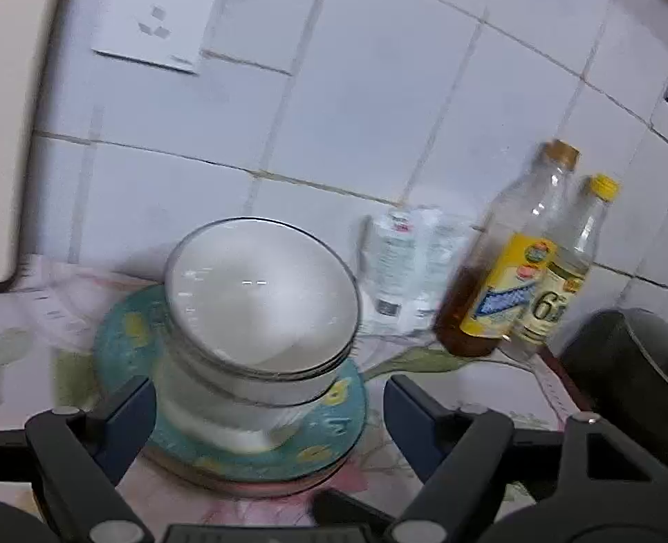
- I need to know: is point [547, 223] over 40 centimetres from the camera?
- Yes
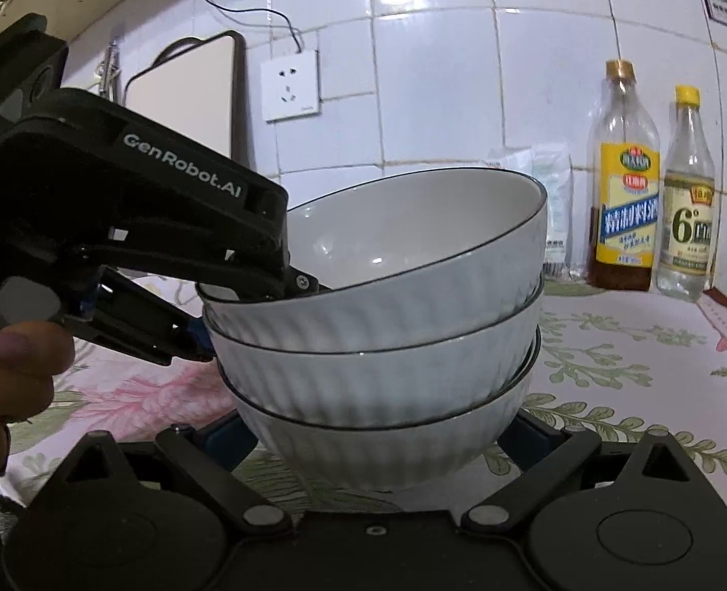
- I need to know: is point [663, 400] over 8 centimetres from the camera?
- Yes
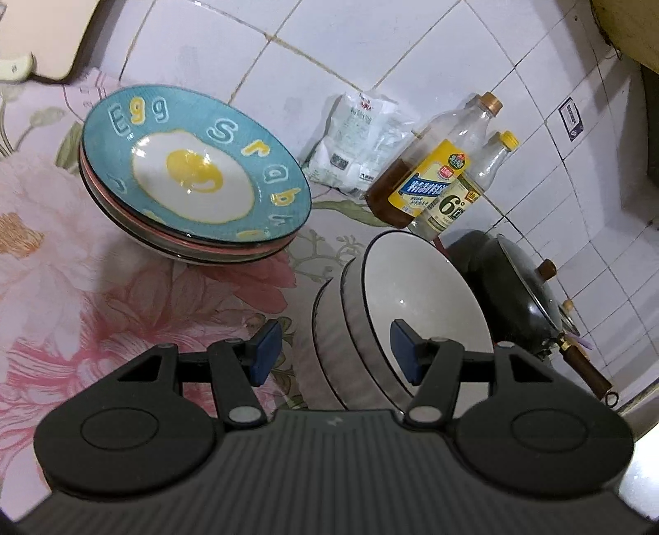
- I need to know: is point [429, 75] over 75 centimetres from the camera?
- No
